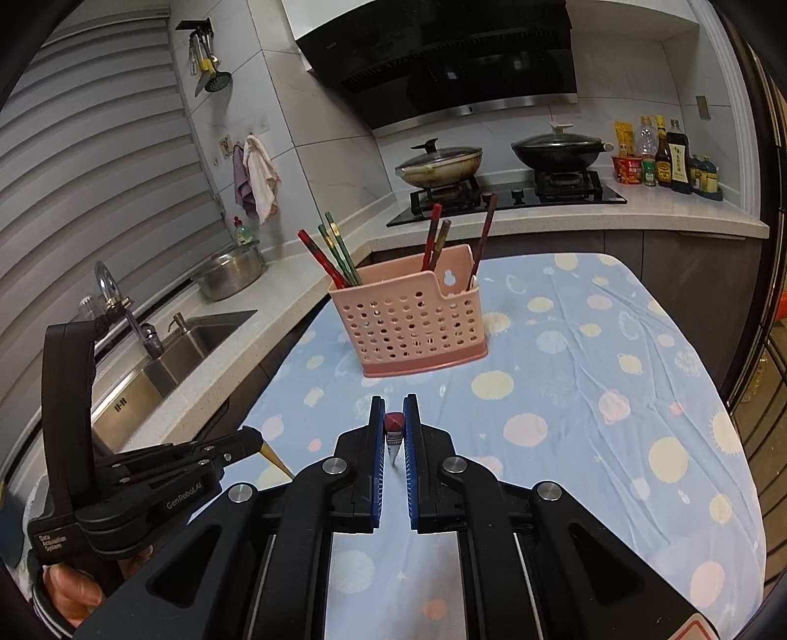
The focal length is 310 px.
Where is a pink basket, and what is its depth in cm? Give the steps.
Position in the image: (408, 321)
Edges: (346, 330), (479, 299)
Apparent span = sqrt((479 - 346)^2 + (330 - 299)^2) = 137 px
Actual span ≈ 18.0 cm
Distance from the camera = focal length * actual span / apparent span = 310 * 18.0 / 137 = 40.7 cm
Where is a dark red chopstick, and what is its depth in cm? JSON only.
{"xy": [493, 201], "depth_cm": 35.4}
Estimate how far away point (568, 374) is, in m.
0.337
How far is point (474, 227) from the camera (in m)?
0.754
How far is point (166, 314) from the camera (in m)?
0.832
